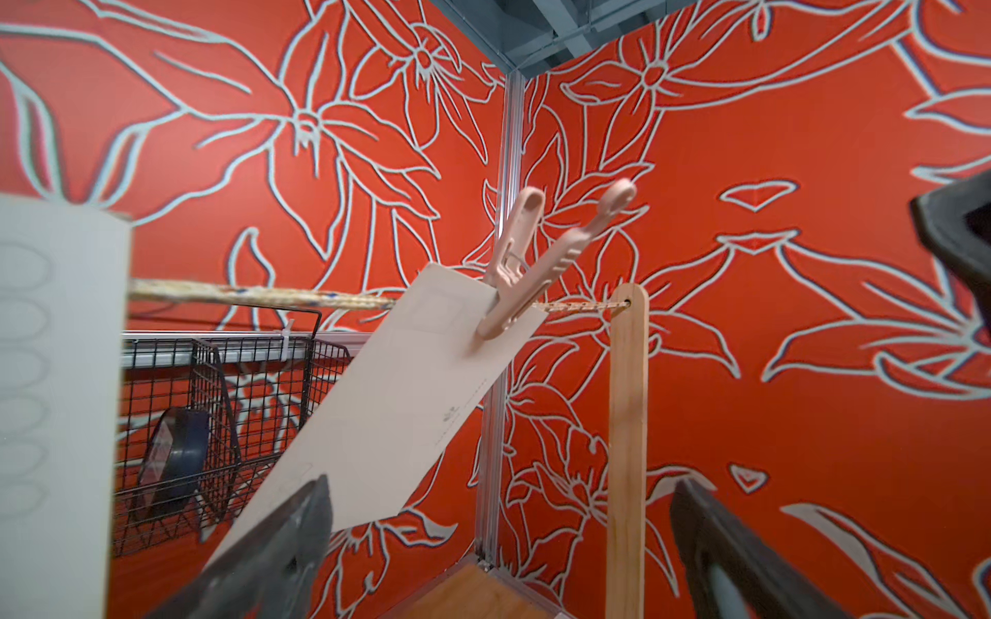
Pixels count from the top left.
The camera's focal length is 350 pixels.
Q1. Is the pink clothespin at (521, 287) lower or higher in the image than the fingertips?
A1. higher

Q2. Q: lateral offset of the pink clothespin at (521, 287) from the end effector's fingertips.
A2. right 0.3 inches

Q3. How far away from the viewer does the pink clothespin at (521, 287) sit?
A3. roughly 5.2 inches

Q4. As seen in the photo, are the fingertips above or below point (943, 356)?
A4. below

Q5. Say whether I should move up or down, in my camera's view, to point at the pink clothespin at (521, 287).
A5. up

